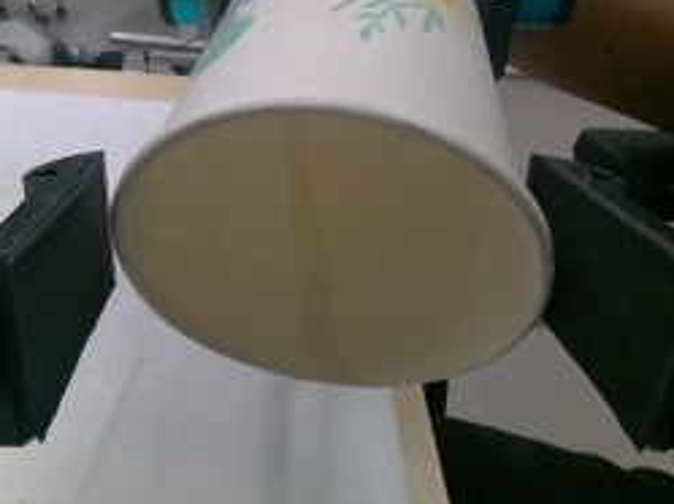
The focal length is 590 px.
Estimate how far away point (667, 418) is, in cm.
7.0
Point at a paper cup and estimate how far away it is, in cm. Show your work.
Position in the image: (331, 234)
Edges: (115, 223), (497, 103)
Size in the image = sqrt((497 - 115)^2 + (223 - 103)^2) = 400 px
True size ≈ 6.3 cm
Distance from the camera = focal length * true size / size in the image = 590 * 6.3 / 400 = 9.3 cm
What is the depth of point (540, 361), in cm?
103.7
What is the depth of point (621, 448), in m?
0.886
